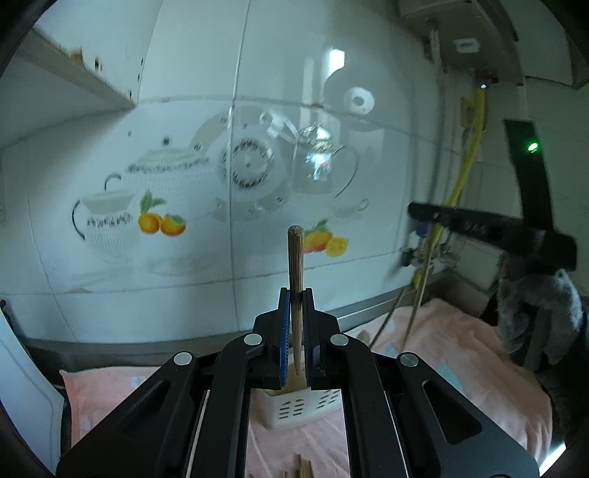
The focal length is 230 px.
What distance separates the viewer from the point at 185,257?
283mm

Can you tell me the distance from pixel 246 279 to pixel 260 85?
0.276 meters

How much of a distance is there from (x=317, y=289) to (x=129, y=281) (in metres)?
0.314

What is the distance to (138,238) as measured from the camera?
0.801 feet

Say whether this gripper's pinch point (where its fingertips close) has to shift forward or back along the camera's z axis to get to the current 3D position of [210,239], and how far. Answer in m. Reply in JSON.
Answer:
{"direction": "forward", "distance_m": 0.159}

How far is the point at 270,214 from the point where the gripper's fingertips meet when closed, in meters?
0.199

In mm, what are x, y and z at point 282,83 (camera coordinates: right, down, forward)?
(-19, -204, 250)

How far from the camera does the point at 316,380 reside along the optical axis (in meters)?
0.062

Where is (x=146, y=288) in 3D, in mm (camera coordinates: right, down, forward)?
(-218, 73, 270)

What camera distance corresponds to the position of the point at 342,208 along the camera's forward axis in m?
0.360

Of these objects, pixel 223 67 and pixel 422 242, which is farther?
pixel 422 242

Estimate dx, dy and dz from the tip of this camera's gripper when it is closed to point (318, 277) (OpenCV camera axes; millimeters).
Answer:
(39, 35, 264)

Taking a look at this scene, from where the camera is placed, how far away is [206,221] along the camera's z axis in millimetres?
279

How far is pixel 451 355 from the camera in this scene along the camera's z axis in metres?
0.416

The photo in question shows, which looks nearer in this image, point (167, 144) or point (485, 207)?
point (167, 144)

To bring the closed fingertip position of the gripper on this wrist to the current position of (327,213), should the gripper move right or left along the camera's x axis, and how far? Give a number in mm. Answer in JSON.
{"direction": "right", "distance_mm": 49}

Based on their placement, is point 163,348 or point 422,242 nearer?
point 163,348

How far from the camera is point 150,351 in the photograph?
0.286 m

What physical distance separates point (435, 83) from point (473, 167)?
0.290 meters

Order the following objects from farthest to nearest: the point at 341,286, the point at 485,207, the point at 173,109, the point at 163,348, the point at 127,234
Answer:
the point at 485,207 > the point at 341,286 > the point at 163,348 > the point at 127,234 > the point at 173,109

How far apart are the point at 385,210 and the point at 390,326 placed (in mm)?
299

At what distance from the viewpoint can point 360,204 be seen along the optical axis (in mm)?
374

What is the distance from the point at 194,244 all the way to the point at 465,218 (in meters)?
0.303

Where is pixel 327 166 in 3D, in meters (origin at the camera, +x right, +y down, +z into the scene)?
(0.045, -0.106, 0.323)

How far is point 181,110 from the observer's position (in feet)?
0.701

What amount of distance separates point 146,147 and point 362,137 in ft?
1.029

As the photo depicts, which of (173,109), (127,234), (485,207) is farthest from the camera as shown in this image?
(485,207)
